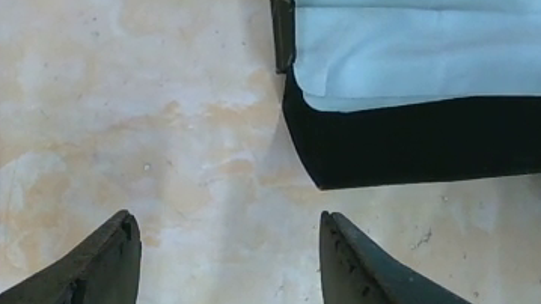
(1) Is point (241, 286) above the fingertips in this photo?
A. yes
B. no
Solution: B.
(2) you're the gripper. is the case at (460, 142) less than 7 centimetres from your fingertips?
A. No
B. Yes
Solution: A.
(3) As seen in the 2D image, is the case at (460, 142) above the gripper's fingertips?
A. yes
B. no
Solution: A.
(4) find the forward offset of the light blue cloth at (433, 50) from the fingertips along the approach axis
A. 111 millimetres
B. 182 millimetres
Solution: A.
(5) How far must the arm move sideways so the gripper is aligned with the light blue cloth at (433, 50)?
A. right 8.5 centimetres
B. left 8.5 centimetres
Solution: A.
